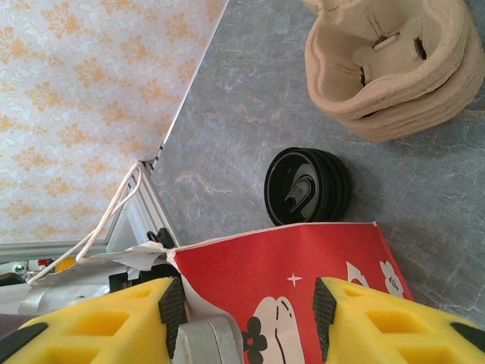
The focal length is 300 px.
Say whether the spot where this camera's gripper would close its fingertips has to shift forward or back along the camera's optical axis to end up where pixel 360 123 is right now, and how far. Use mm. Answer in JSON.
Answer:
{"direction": "forward", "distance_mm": 137}

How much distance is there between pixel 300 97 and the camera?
1.271 ft

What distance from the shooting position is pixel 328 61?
0.237m

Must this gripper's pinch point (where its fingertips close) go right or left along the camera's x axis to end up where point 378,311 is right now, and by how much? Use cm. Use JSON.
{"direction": "right", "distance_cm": 3.1}

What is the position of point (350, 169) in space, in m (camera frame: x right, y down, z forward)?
(0.116, -0.011, 0.328)

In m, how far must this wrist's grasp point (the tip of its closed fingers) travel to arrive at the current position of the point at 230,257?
0.091

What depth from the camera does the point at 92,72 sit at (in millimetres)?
560

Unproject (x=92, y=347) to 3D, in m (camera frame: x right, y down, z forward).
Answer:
(-0.030, 0.033, 0.057)

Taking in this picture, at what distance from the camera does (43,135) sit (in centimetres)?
58.8

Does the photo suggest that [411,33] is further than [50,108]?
No

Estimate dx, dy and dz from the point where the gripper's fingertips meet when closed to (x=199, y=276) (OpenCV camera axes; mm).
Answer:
(-26, 20, 74)

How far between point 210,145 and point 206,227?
0.468 feet

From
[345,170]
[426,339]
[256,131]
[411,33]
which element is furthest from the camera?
[256,131]

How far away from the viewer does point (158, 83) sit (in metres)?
0.639

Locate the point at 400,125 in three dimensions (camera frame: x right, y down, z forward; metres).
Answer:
(0.117, -0.041, 0.222)

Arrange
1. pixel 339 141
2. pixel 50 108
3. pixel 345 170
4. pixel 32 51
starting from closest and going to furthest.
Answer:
pixel 345 170
pixel 339 141
pixel 32 51
pixel 50 108

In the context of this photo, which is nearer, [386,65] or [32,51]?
[386,65]

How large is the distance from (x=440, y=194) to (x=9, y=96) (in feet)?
2.174

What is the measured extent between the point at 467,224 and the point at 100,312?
0.932ft

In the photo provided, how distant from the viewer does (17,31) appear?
1.535 feet

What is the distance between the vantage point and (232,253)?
18.5cm

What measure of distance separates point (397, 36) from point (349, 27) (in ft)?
0.126

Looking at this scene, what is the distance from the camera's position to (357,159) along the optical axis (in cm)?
32.3

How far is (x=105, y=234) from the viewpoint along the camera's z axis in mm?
825

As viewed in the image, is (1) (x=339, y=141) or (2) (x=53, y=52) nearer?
(1) (x=339, y=141)

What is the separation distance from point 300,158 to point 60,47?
18.74 inches

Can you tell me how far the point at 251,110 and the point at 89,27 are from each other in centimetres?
33.0
